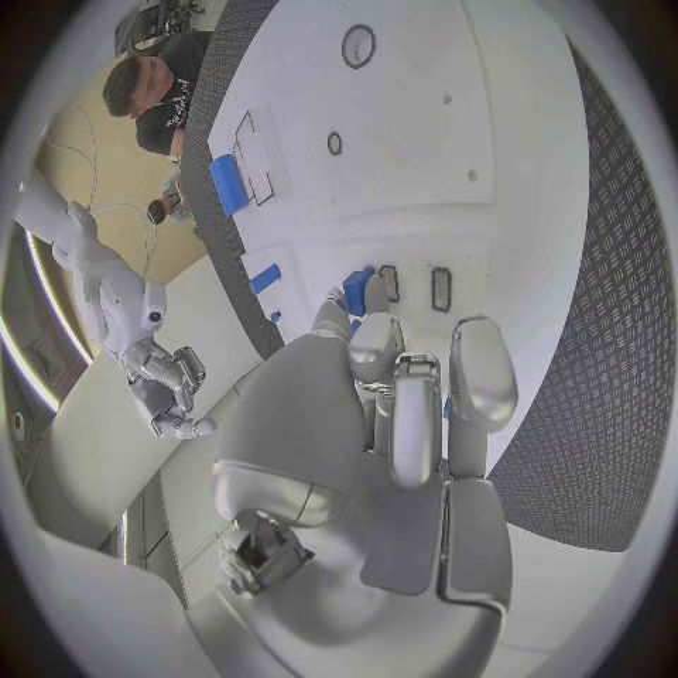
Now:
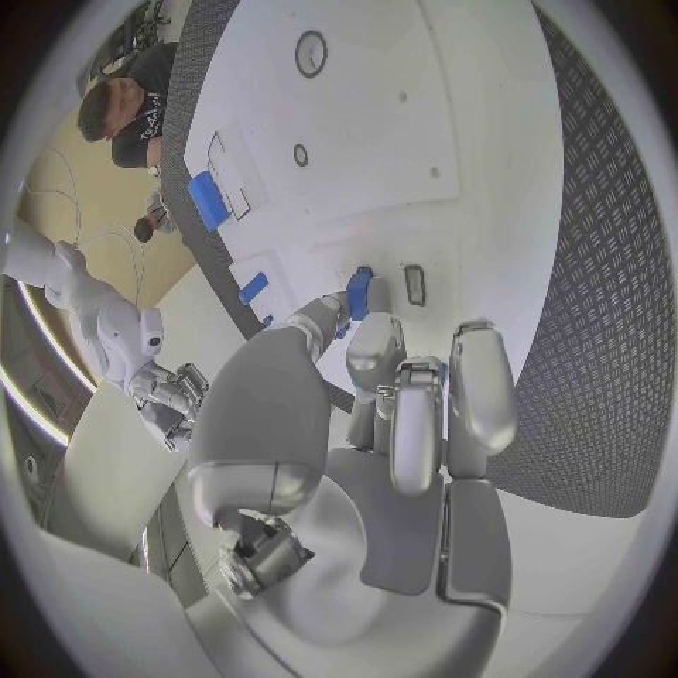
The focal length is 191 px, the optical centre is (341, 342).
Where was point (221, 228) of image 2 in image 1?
[237, 215]
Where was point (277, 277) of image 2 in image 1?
[291, 271]
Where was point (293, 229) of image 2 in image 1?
[315, 221]
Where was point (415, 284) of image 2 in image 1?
[442, 289]
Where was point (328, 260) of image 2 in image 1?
[349, 256]
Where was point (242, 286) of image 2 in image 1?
[252, 277]
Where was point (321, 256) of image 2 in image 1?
[342, 251]
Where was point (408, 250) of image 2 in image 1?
[438, 252]
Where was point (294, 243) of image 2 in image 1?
[315, 236]
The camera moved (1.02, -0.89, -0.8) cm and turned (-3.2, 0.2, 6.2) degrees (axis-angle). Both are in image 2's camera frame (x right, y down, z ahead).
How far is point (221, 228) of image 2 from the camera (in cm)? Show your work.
Match in image 1: (237, 215)
Lens distortion: too large to triangulate
Depth ~ 24.4 cm
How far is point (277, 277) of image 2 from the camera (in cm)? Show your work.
Match in image 1: (291, 271)
Lens distortion: too large to triangulate
Depth ~ 20.4 cm
